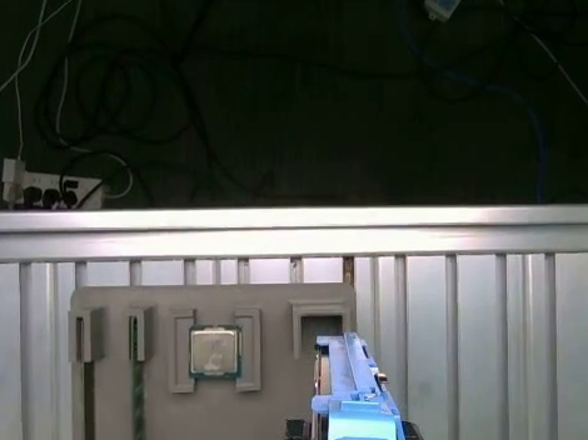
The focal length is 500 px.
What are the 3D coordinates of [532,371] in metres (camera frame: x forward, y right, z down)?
(0.368, 0.187, 0.119)

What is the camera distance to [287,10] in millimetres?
1225

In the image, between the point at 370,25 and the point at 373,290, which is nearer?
the point at 373,290

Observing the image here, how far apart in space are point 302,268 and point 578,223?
0.723 feet

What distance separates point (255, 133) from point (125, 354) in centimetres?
92.1

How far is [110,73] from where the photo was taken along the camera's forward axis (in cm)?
123.2

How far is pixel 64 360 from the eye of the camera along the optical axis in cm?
36.9

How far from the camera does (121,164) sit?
121.9 cm

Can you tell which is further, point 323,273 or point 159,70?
point 159,70

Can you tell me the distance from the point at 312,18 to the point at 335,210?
3.199ft

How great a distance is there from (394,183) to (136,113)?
64.3 centimetres

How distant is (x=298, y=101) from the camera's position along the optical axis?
1217 mm

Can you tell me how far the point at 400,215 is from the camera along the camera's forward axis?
14.81 inches

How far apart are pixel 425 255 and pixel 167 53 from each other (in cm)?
103.6

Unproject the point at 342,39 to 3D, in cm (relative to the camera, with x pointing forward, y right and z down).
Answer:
(122.3, 11.9, -43.9)

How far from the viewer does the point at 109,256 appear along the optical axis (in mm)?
374

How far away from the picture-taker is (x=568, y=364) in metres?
0.368

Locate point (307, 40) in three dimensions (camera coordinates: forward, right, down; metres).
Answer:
(1.223, 0.034, -0.433)

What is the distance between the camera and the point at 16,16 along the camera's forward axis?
1.249 meters

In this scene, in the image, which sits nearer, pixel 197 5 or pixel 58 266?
pixel 58 266

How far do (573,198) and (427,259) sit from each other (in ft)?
3.395
